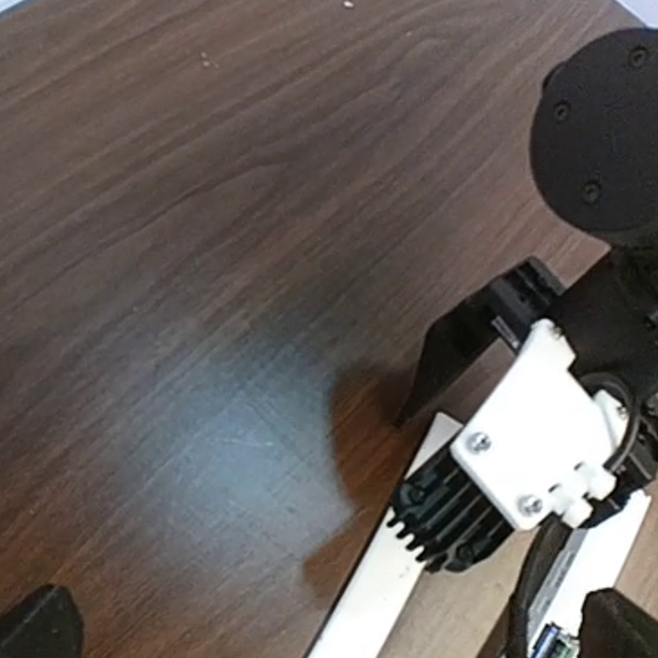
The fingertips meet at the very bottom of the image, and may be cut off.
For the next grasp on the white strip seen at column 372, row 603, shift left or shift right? right
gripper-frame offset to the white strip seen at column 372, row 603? 21 mm to the right, 146 mm down, 123 mm forward
